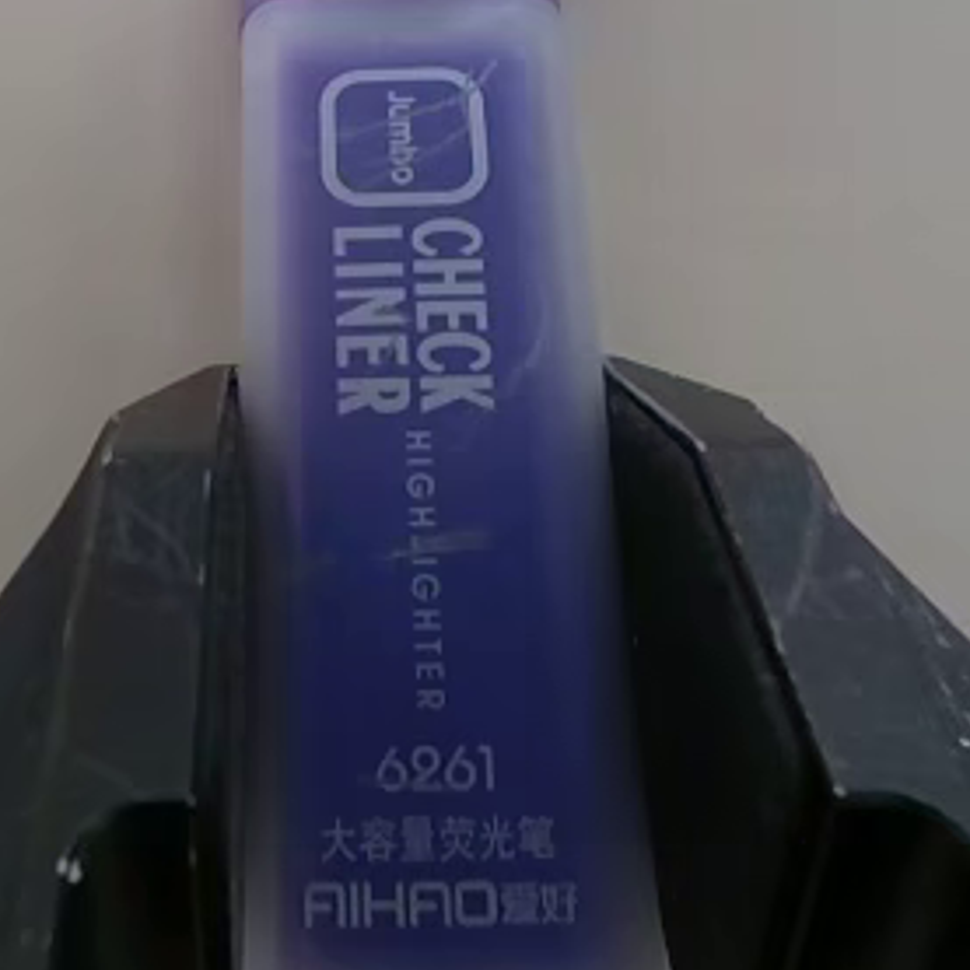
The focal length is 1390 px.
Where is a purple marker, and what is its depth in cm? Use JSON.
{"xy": [453, 936], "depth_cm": 7.3}
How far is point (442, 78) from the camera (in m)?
0.09
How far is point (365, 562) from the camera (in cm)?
8.0
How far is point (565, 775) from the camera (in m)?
0.07
